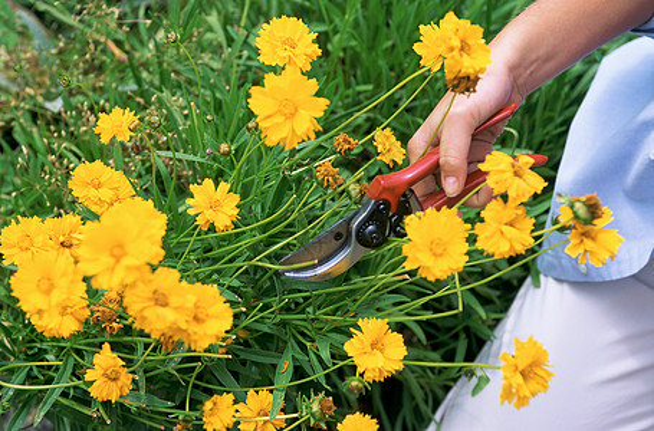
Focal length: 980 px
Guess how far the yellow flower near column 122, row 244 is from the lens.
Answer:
It's roughly 57.4 cm from the lens.
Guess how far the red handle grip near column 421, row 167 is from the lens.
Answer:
It's roughly 72.5 cm from the lens.
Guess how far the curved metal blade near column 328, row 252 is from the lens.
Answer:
It's roughly 73.7 cm from the lens.
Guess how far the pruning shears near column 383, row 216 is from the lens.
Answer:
It's roughly 72.4 cm from the lens.
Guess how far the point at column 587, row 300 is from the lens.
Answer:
It's roughly 93.5 cm from the lens.
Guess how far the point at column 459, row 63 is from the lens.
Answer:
It's roughly 63.2 cm from the lens.
